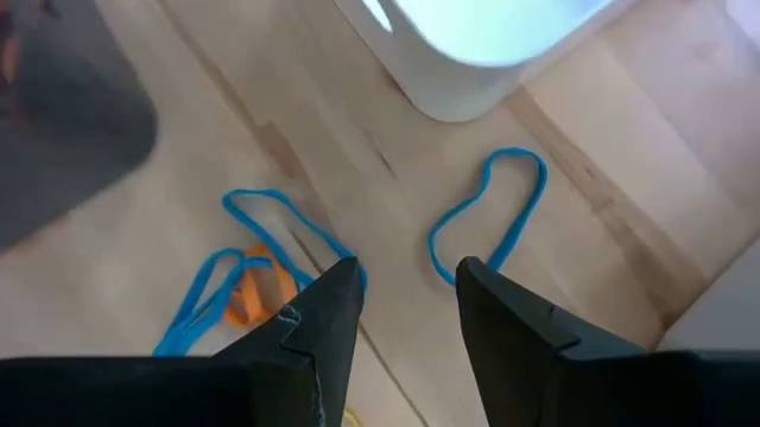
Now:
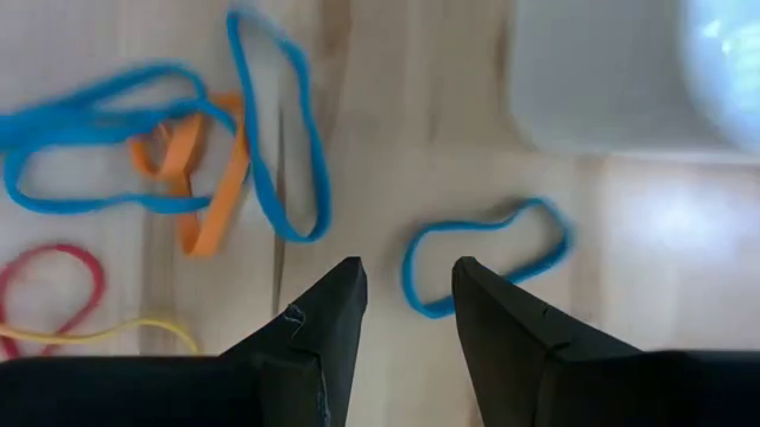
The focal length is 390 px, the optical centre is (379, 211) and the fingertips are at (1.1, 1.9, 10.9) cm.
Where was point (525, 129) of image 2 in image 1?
[446, 117]
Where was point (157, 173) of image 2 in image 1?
[249, 321]
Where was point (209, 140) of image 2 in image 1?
[263, 280]
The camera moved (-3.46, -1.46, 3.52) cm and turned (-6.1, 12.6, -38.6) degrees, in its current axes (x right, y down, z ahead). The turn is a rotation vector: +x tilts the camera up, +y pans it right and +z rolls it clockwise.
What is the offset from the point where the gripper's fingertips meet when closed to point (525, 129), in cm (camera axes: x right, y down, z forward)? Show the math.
Match in image 1: (446, 117)
Lens distortion: small
Corrected for the turn = (446, 117) rotated by (6.1, -12.6, 38.6) degrees = (424, 113)
Shift in x = 424 − 525 = -101 px
Pixels from centre = 424 − 379 = 45 px
Depth = (focal length × move right − pixels from centre × move ahead) ÷ shift = (390 × (-3.46) − 45 × 3.52) ÷ (-101) = (-1349.4 − 158.4) ÷ (-101) = -1507.8 ÷ (-101) = 14.9 cm
Right of the camera = (x − centre x) × depth ÷ focal length = (525 − 379) × 14.9 ÷ 390 = 5.6 cm
Down from the camera = (y − centre y) × depth ÷ focal length = (129 − 211) × 14.9 ÷ 390 = -3.1 cm
From the fingertips = (right, down, depth) − fingertips = (5.6, -3.1, 14.9) − (1.1, 1.9, 10.9) = (4.5, -5.0, 4.0) cm
Between the fingers? no
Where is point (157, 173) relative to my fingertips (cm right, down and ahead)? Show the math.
Match in image 1: (249, 321)
Lens distortion: small
Corrected for the turn = (249, 321) rotated by (6.1, -12.6, 38.6) degrees = (120, 145)
Shift in x = 120 − 157 = -37 px
Pixels from centre = 120 − 379 = -259 px
Depth = (focal length × move right − pixels from centre × move ahead) ÷ shift = (390 × (-3.46) − (-259) × 3.52) ÷ (-37) = (-1349.4 − (-911.68)) ÷ (-37) = -437.72 ÷ (-37) = 11.8 cm
Right of the camera = (x − centre x) × depth ÷ focal length = (157 − 379) × 11.8 ÷ 390 = -6.7 cm
Down from the camera = (y − centre y) × depth ÷ focal length = (173 − 211) × 11.8 ÷ 390 = -1.1 cm
From the fingertips = (right, down, depth) − fingertips = (-6.7, -1.1, 11.8) − (1.1, 1.9, 10.9) = (-7.8, -3.0, 0.9) cm
Between the fingers? no
